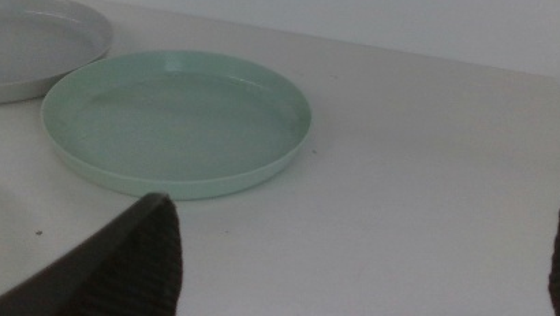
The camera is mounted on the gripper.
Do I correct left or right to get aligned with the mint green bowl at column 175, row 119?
Left, I think.
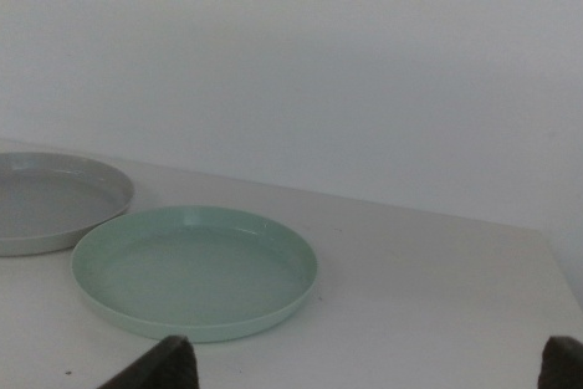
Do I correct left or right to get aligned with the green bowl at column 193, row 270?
Left, I think.
